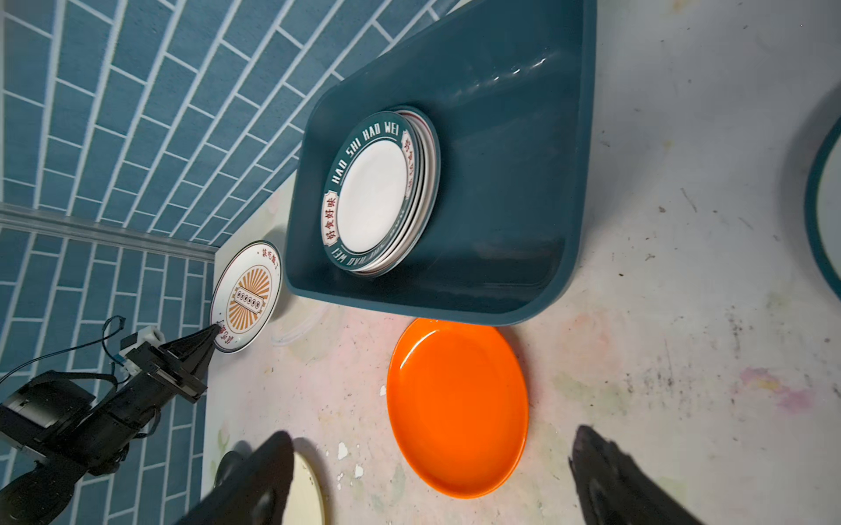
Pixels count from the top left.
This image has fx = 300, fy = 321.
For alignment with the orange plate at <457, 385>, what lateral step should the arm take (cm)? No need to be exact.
3 to the right
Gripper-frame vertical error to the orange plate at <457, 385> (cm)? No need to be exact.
13 down
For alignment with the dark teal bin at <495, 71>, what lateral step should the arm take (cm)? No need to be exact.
7 to the right
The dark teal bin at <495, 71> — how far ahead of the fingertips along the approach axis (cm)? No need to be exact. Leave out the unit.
29
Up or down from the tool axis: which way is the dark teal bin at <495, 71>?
up
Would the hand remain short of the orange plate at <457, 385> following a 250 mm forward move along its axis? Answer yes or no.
no
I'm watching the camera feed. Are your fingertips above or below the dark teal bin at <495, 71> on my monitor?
below
